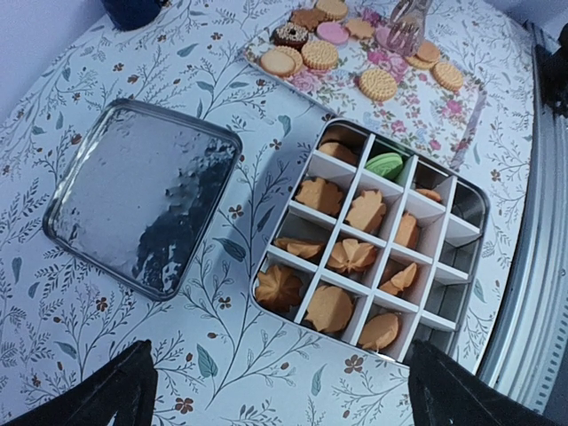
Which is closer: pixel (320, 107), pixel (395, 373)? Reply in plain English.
I'd say pixel (395, 373).

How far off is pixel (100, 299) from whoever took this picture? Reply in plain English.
25.6 cm or so.

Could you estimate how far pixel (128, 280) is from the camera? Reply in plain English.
About 26.2 cm from the camera.

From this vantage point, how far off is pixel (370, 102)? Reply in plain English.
Estimated at 33.3 cm.

